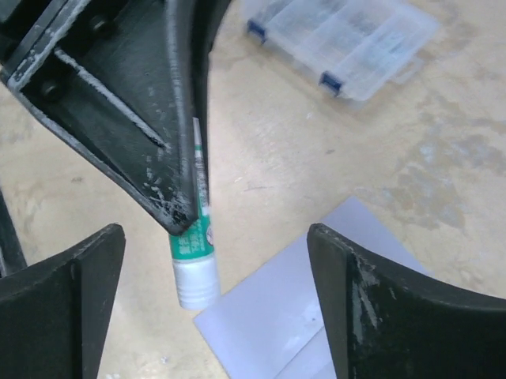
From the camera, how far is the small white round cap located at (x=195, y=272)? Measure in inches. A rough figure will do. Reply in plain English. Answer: The distance between the lens and the small white round cap located at (x=195, y=272) is 6 in.
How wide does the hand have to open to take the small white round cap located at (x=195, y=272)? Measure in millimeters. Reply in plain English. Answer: Measured across, the small white round cap located at (x=195, y=272) comes to 18 mm.
